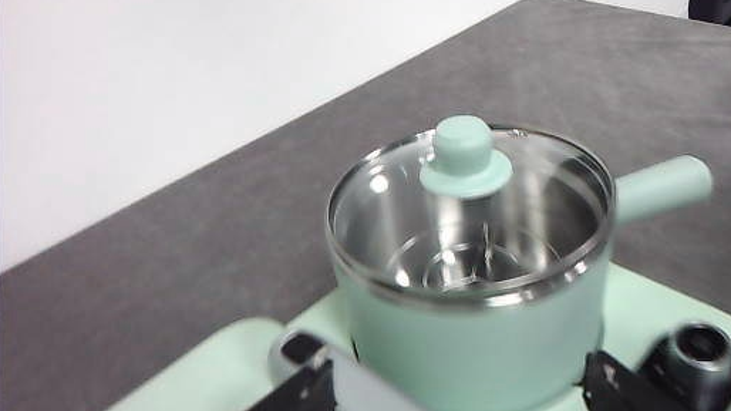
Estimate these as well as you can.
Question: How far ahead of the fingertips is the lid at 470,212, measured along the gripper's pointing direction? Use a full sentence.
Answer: The forward distance from the fingertips along the tool axis to the lid at 470,212 is 22.5 centimeters.

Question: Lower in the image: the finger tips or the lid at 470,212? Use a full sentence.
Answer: The finger tips are lower in the image.

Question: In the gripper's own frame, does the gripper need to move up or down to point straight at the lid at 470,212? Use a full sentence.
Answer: In the gripper frame, the vertical direction toward the lid at 470,212 is down.

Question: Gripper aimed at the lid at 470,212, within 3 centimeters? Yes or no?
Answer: no

